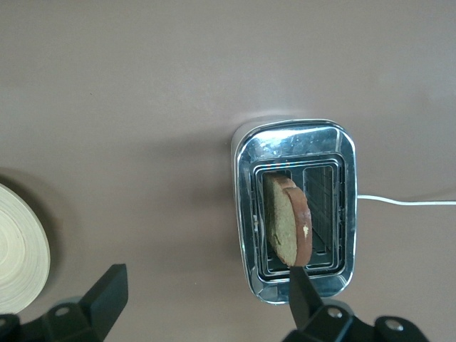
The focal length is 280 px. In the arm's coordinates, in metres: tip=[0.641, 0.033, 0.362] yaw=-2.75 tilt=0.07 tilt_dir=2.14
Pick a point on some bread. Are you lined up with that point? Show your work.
Bread: at (288, 219)
Where the gripper would land: (220, 169)
Gap right in the image ≈ 0.081 m
Gap up in the image ≈ -0.022 m
Image right, in the arm's axes = (cos(yaw), sin(yaw)) = (cos(-2.75), sin(-2.75)) = (-0.924, -0.382)
Image up, in the arm's axes = (-sin(yaw), cos(yaw)) = (0.382, -0.924)
Move = gap right × image right + gap up × image up = 0.081 × (-0.924, -0.382) + (-0.022) × (0.382, -0.924) = (-0.083, -0.011) m
New position = tip + move = (0.641, 0.033) + (-0.083, -0.011) = (0.558, 0.022) m
Distance to move = √((-0.083)² + (-0.011)²) = 0.084 m
Lined up (within 0.02 m)? 0.084 ≥ 0.02, so no
